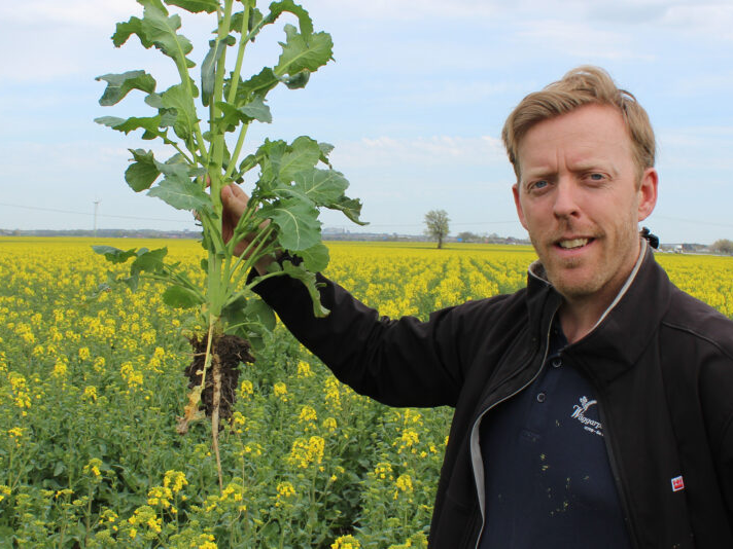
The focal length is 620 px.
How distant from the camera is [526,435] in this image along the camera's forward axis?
1750 millimetres

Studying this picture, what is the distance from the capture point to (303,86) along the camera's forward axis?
2.41 m

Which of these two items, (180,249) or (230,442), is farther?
(180,249)

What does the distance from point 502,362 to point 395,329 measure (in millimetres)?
541

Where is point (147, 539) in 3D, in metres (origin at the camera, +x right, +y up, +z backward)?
(-1.19, -1.44, -3.35)

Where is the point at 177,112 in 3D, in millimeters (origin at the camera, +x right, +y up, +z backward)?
(-607, 521, -1985)

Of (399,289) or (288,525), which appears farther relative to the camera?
(399,289)

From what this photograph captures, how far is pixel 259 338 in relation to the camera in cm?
225

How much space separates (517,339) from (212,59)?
1.37m

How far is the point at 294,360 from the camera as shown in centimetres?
869

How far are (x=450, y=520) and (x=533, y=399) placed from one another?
0.47 m

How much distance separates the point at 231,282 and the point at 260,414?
2571mm

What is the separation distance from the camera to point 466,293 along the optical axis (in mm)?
15784

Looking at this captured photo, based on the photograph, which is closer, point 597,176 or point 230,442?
point 597,176

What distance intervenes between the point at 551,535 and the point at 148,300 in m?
11.9

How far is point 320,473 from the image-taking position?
4961mm

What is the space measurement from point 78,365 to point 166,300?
5.63m

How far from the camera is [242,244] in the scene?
2.36m

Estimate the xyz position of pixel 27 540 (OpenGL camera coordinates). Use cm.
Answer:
(-171, -134, -310)

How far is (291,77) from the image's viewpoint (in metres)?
2.35

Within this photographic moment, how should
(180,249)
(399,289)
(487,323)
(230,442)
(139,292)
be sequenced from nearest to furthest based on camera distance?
(487,323) → (230,442) → (139,292) → (399,289) → (180,249)

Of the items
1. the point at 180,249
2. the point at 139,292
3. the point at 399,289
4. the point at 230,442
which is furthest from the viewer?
the point at 180,249

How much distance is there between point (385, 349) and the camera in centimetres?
240
